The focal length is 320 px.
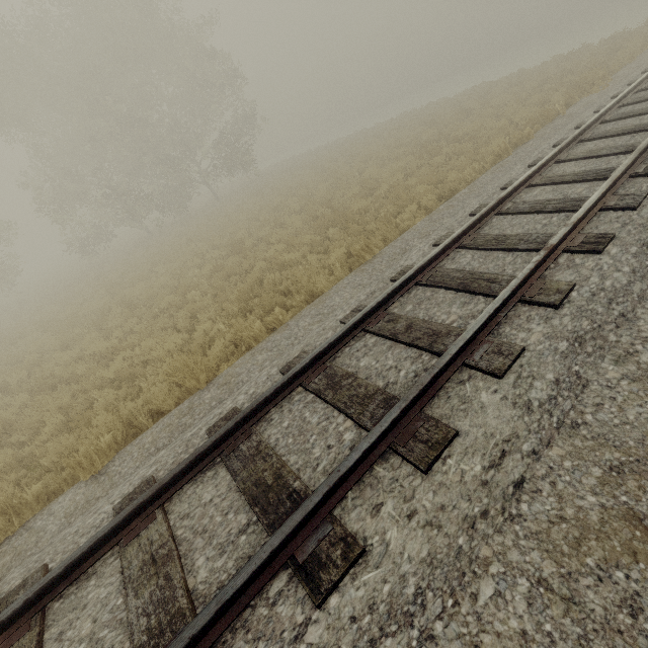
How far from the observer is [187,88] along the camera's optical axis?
989 inches

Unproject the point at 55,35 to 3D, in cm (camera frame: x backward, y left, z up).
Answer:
(-2153, 1786, 1914)

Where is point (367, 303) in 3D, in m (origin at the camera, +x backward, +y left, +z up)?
(-5.29, -0.70, 0.34)

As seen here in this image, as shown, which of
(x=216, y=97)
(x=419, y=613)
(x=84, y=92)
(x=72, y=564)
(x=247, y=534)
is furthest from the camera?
(x=216, y=97)

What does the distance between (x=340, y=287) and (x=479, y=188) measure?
4555mm

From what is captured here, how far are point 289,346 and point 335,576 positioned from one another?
11.4ft

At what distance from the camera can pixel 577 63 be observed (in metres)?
16.5

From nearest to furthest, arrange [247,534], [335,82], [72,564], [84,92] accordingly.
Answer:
[247,534]
[72,564]
[84,92]
[335,82]

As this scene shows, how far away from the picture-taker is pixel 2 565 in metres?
3.89

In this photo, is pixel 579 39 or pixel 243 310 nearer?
pixel 243 310

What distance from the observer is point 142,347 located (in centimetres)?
776

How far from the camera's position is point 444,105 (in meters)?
24.9

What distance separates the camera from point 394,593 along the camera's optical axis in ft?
7.17

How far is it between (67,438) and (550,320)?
7.88 meters

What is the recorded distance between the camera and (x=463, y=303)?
435cm

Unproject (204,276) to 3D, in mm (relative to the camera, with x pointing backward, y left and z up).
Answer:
(-11945, 4423, 1736)

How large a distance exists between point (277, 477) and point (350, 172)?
15709 mm

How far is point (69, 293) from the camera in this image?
66.9ft

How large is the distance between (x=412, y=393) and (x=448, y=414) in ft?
1.24

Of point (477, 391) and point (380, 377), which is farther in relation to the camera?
point (380, 377)

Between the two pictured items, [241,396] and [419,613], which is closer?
[419,613]
